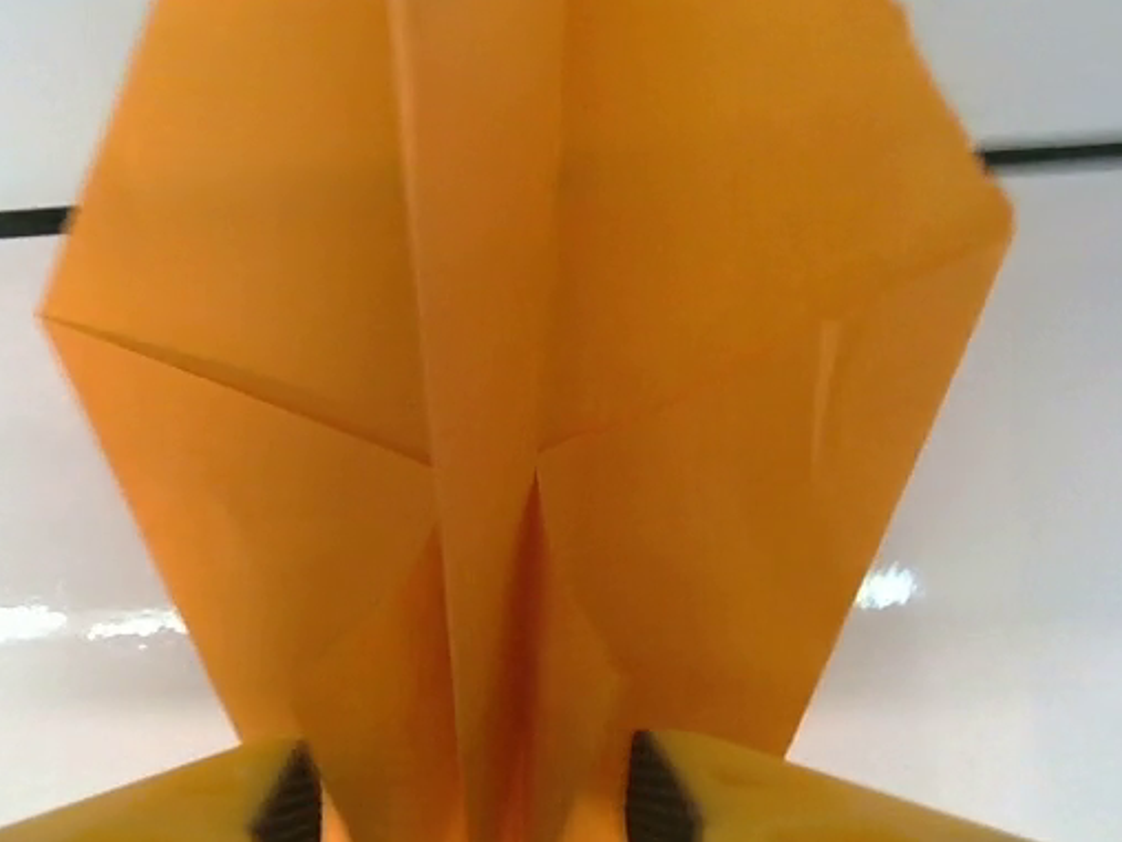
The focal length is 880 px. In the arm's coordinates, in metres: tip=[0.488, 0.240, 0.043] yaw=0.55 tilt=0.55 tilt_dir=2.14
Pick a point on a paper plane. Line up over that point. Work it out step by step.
Paper plane: pixel (520, 361)
Going straight down, the gripper lands at: (474, 748)
Gap right in the picture ~ 0.007 m
Gap up in the picture ~ 0.050 m
Picture right, in the arm's axes = (cos(yaw), sin(yaw)) = (cos(0.55), sin(0.55)) = (0.853, 0.523)
Picture up, in the arm's axes = (-sin(yaw), cos(yaw)) = (-0.523, 0.853)
Move = gap right * picture right + gap up * picture up = 0.007 * (0.853, 0.523) + 0.050 * (-0.523, 0.853) = (-0.020, 0.046) m
Goal = tip + move = (0.488, 0.240) + (-0.020, 0.046) = (0.468, 0.286) m
Distance to move = sqrt((-0.020)**2 + 0.046**2) = 0.050 m
Lined up to begin with (within 0.02 m)? 0.050 >= 0.02, so no
